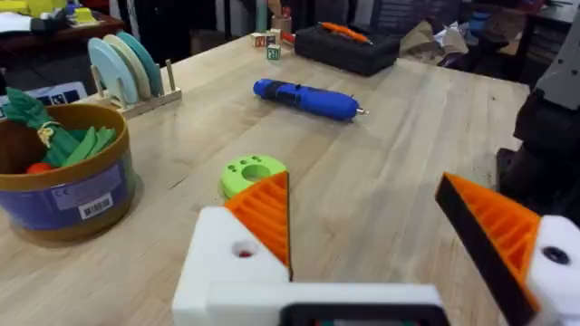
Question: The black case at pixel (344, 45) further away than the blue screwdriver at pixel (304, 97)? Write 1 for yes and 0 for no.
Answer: 1

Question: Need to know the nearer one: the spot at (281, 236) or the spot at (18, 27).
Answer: The spot at (281, 236)

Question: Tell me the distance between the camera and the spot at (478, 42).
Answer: 159.8 cm

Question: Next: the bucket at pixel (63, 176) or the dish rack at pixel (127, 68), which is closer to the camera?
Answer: The bucket

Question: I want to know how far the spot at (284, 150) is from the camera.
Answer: 50.9 cm

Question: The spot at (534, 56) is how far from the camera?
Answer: 144.1 cm

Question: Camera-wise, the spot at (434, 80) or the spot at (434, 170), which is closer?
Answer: The spot at (434, 170)

